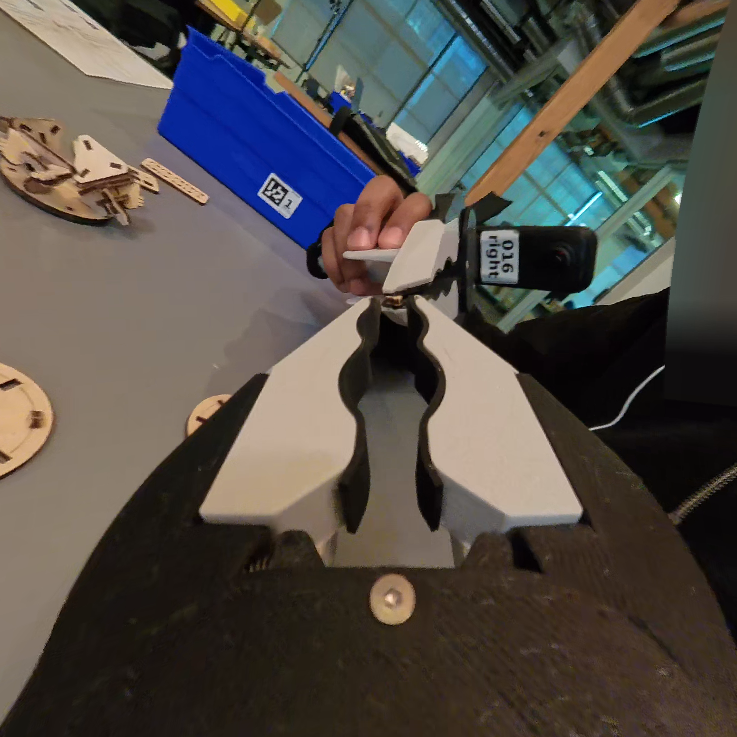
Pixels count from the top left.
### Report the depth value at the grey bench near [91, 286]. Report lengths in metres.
0.205 metres

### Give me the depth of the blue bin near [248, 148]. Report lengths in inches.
15.4 inches

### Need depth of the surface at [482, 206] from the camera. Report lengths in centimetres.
209.3 centimetres

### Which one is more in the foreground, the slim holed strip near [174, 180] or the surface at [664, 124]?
the slim holed strip near [174, 180]

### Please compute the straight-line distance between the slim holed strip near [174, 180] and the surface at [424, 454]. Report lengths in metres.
0.369 metres

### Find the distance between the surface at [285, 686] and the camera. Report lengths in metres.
0.047 metres

